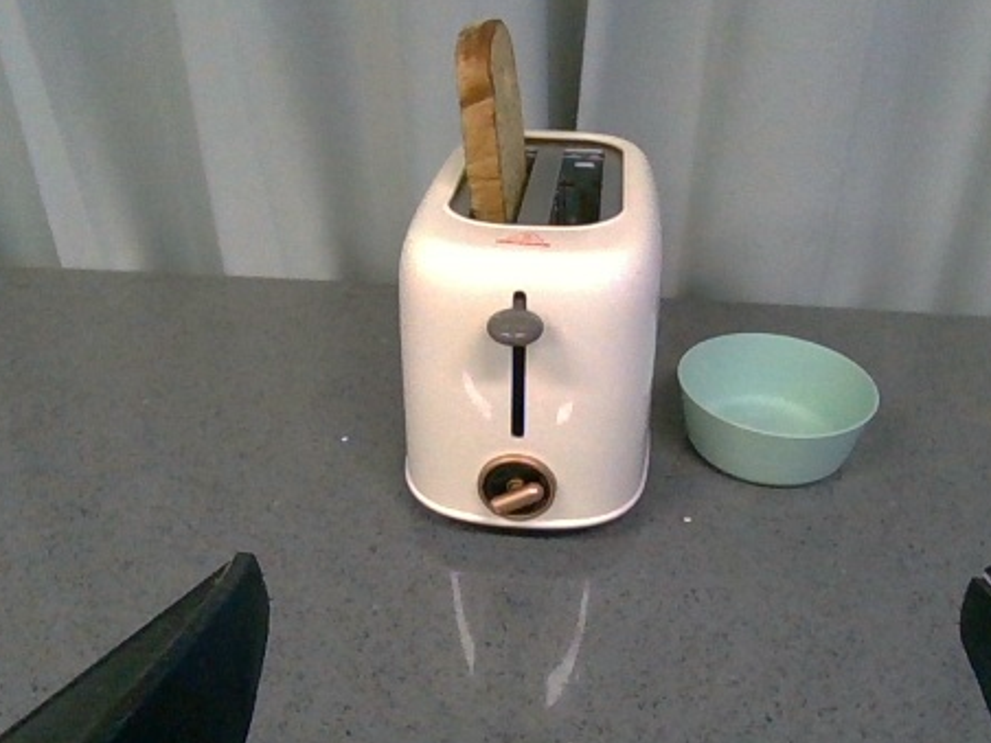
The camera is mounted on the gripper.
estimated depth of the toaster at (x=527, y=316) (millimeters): 372
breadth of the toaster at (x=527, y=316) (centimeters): 11.9
